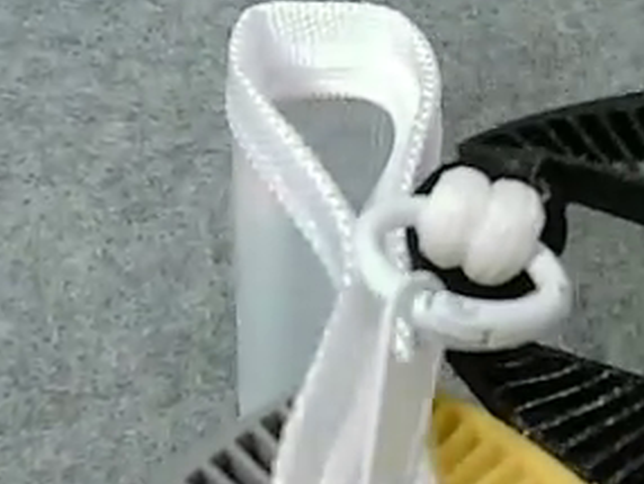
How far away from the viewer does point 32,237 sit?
0.36m

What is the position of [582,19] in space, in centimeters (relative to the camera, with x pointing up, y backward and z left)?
(9.6, -43.1, -11.2)

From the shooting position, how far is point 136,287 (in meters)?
0.35

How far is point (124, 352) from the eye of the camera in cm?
34.2

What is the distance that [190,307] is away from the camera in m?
0.35

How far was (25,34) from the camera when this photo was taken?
0.40m

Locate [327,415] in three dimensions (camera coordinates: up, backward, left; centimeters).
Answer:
(-1.8, -10.9, -0.1)

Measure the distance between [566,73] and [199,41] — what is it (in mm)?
149

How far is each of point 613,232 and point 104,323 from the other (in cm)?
18.8

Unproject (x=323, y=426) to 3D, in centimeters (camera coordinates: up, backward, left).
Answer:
(-2.0, -10.8, 0.0)

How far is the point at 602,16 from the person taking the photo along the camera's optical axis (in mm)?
432

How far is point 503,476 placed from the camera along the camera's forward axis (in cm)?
10.5

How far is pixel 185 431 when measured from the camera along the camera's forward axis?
33.1 centimetres

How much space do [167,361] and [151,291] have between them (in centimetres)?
2.6

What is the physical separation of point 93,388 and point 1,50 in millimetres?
139

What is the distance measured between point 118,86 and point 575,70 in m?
0.18

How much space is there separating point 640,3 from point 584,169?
304 millimetres

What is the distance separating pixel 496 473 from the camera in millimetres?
105
